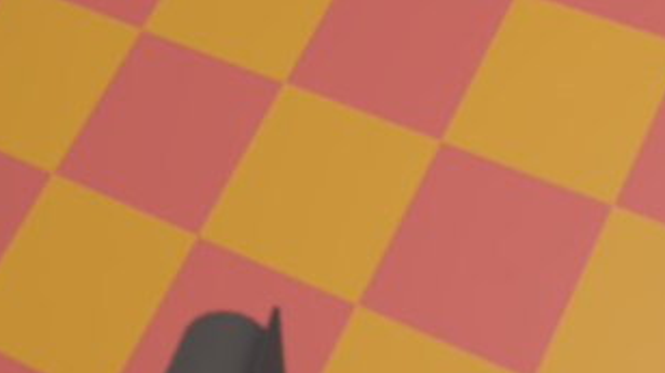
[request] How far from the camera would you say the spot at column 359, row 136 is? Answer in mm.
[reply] 294
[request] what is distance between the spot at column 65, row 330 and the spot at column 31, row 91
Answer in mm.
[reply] 77
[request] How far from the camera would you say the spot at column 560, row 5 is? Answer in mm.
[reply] 294
